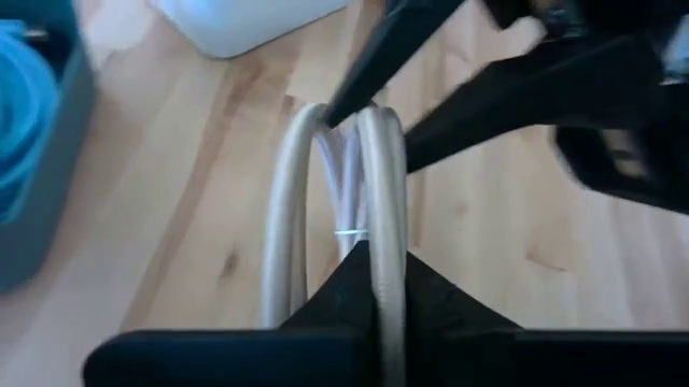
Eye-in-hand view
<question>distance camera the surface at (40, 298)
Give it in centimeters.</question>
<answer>Looks like 19 cm.</answer>
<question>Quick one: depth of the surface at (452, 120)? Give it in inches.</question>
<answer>About 4 in from the camera.</answer>
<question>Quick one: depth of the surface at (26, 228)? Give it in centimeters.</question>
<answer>Maybe 18 cm.</answer>
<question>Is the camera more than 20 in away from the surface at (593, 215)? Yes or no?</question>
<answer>no</answer>
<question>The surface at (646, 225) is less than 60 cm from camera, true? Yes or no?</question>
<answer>yes</answer>
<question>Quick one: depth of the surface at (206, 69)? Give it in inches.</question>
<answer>About 11 in from the camera.</answer>
